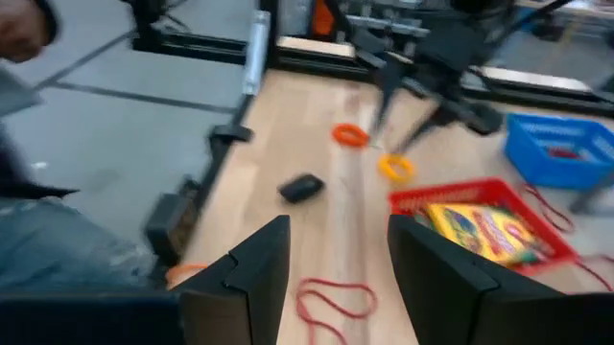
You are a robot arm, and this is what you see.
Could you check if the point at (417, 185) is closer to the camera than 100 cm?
Yep.
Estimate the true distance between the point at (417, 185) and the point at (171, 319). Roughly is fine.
42 cm.
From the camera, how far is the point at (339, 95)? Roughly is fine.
58 cm.
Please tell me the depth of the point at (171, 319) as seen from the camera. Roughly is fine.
4 cm.
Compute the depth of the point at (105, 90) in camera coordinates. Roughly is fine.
195 cm.
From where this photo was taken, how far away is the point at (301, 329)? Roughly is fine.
27 cm.
